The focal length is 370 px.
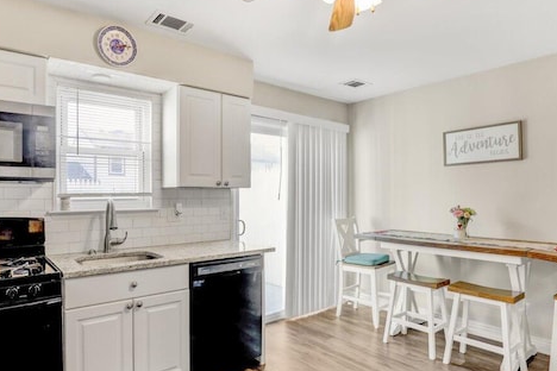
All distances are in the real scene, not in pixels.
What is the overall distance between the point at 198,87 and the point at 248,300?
1704mm

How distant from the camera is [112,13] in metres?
2.39

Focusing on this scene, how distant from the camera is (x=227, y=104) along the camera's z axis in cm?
312

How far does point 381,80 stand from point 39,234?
339 cm

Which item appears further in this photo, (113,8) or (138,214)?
(138,214)

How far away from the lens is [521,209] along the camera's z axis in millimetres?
3516

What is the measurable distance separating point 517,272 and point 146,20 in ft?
10.8

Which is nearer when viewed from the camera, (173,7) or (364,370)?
(173,7)

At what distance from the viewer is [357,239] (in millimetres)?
4161

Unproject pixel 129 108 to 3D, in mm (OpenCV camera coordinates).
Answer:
(-1203, -614, 2894)

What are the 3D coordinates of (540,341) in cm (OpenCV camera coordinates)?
(221, 133, 335)

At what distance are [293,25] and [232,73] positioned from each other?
2.39 ft

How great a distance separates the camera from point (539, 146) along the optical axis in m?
3.45

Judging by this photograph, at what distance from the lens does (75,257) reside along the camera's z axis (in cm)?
238

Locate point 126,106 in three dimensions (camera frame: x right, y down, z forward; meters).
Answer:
(-1.22, -0.63, 2.88)

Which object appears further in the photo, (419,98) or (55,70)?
(419,98)

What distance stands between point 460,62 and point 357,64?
884 mm

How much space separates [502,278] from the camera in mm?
3608

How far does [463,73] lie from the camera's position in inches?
149

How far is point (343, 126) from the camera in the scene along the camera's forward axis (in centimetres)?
470

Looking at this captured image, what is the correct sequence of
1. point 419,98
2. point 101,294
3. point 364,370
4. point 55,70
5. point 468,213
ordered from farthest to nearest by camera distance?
point 419,98, point 468,213, point 364,370, point 55,70, point 101,294

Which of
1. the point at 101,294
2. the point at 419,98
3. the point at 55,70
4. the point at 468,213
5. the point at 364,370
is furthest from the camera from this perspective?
the point at 419,98

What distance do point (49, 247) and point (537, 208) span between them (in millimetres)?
3923
